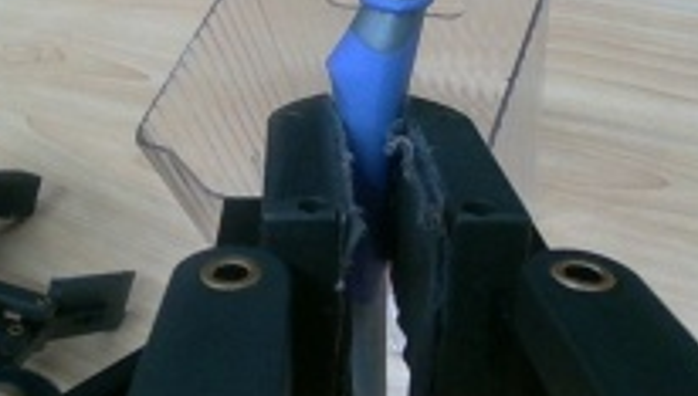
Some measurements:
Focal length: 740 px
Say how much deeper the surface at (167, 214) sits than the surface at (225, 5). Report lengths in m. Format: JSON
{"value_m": 0.093}
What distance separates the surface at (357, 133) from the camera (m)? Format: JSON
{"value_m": 0.101}
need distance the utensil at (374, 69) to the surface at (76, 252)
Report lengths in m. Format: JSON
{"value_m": 0.286}
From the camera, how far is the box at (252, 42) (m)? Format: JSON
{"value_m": 0.272}
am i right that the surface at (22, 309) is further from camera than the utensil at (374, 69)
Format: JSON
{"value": true}
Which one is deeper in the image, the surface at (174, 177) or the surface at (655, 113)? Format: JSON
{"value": "surface at (655, 113)"}
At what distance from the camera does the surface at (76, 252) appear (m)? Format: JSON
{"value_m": 0.346}
